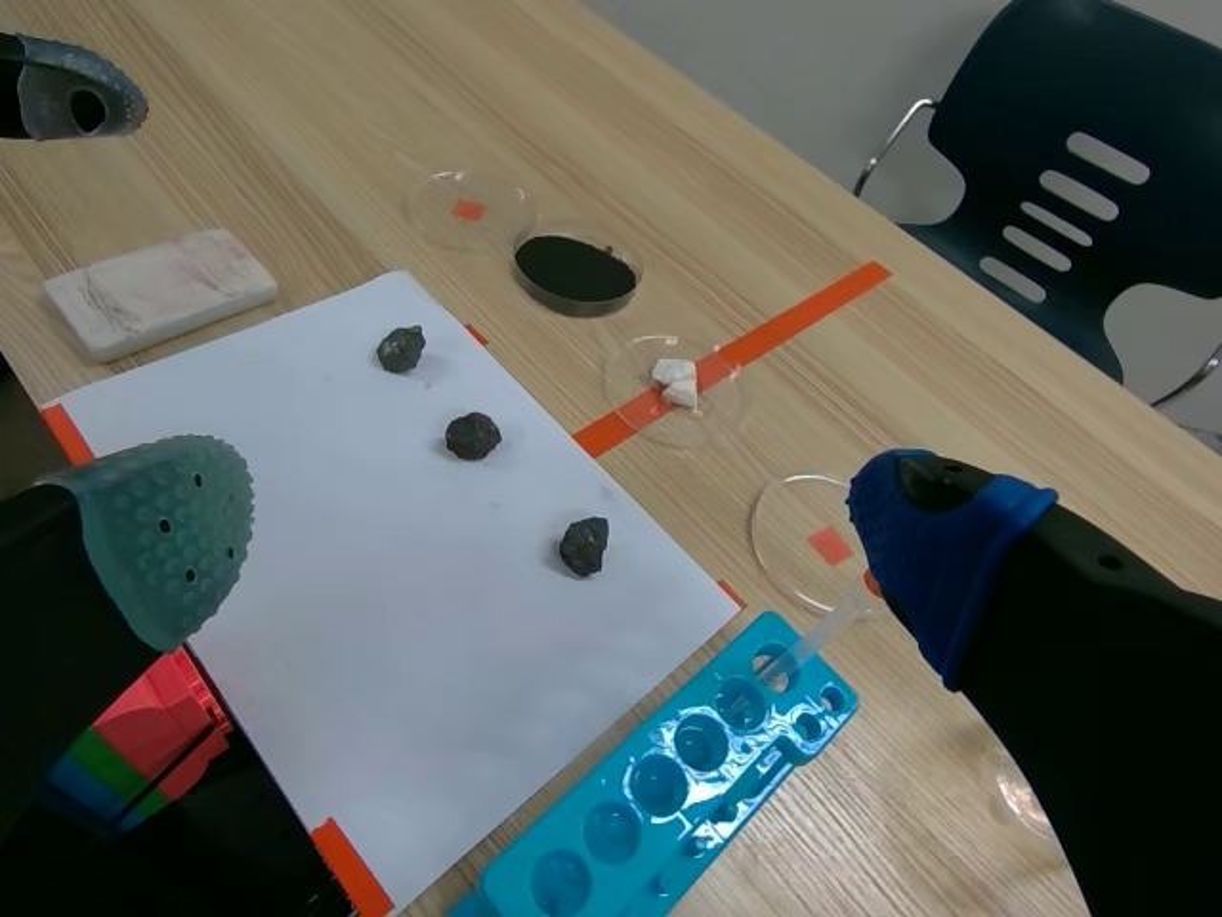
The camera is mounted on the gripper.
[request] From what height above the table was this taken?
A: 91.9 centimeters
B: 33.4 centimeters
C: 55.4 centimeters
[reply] B
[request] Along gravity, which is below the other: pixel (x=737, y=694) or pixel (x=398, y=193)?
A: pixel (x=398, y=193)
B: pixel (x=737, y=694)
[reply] A
